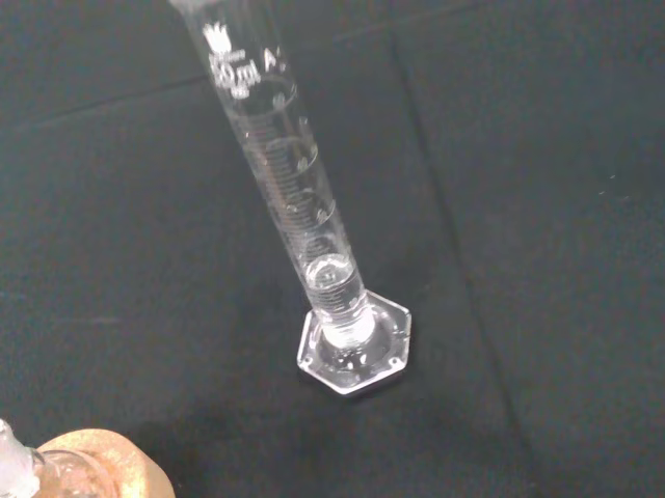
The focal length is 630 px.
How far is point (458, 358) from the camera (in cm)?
31.0
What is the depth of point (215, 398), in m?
0.33
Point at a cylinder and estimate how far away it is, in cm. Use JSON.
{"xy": [234, 35], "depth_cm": 19.6}
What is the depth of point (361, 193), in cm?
40.8
